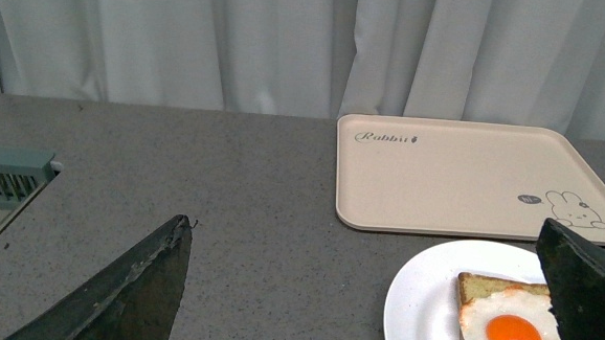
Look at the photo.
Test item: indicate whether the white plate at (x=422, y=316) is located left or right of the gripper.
right

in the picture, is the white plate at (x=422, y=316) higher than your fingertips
no

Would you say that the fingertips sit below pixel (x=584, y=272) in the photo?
no

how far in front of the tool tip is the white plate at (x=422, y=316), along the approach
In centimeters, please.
about 17 centimeters

